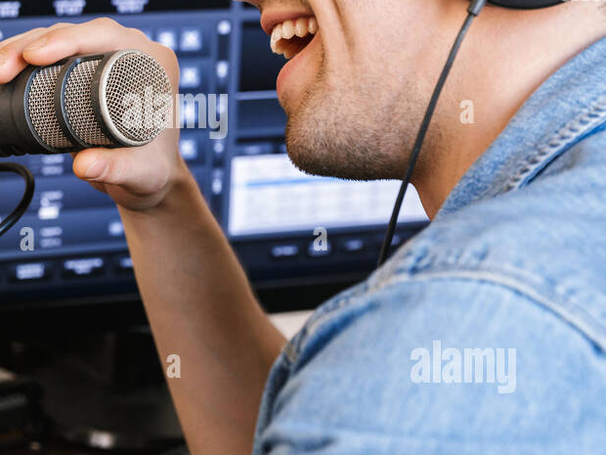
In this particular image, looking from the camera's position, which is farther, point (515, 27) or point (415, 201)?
point (415, 201)

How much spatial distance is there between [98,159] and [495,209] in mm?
341

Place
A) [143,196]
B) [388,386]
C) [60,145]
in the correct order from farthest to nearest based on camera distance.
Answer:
1. [143,196]
2. [60,145]
3. [388,386]

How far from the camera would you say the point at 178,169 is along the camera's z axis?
1016 mm

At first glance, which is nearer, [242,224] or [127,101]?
[127,101]

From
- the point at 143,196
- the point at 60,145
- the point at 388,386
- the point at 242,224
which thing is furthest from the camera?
the point at 242,224

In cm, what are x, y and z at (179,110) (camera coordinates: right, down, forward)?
(-12, -11, 120)

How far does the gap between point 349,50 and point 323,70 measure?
0.03 m

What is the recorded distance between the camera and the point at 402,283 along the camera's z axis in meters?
0.56

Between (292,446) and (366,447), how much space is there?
0.14ft

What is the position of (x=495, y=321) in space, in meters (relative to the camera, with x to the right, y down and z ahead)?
(0.08, 0.04, 0.53)

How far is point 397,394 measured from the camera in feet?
1.70

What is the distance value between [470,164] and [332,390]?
0.96 feet

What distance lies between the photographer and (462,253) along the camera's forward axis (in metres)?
0.56

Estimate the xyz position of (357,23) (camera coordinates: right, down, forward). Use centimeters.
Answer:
(3, -13, 79)

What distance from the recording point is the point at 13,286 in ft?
3.91

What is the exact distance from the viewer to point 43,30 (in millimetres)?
804

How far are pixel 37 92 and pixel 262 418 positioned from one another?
0.23m

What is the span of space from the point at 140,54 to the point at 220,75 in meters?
0.50

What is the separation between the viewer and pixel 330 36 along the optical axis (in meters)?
0.80

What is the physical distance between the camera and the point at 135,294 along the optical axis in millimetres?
1258

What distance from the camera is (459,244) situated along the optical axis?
563 millimetres
